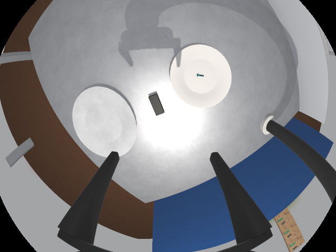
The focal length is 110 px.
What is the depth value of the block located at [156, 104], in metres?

0.303

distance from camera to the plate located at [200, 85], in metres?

0.298

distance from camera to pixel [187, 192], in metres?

0.565

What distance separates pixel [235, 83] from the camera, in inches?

11.7

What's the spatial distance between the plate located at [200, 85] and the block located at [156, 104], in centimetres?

13.6

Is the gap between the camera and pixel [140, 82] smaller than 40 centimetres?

Yes

